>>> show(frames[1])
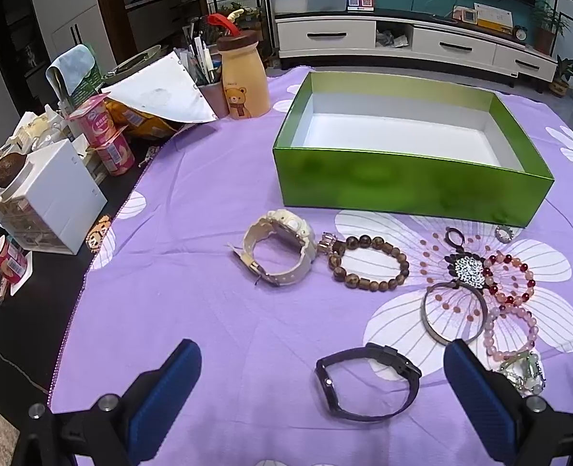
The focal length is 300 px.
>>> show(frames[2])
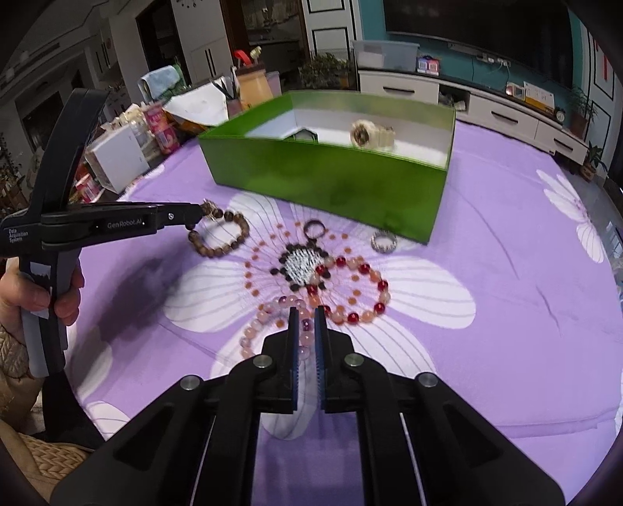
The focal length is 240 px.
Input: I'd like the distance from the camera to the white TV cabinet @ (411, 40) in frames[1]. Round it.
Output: 57 inches
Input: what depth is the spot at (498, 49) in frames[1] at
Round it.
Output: 52 inches
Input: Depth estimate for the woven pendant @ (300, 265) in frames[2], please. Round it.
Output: 8 inches
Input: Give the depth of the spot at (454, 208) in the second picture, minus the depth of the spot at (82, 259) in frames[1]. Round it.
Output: -4 inches
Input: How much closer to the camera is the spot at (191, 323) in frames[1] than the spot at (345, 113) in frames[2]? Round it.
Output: 4 inches
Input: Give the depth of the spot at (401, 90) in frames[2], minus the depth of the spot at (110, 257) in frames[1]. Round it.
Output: 41 inches
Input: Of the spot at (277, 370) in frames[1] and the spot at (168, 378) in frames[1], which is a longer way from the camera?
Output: the spot at (277, 370) in frames[1]
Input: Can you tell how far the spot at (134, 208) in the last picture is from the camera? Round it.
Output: 5 inches
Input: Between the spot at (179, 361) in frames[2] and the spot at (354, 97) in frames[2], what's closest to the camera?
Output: the spot at (179, 361) in frames[2]
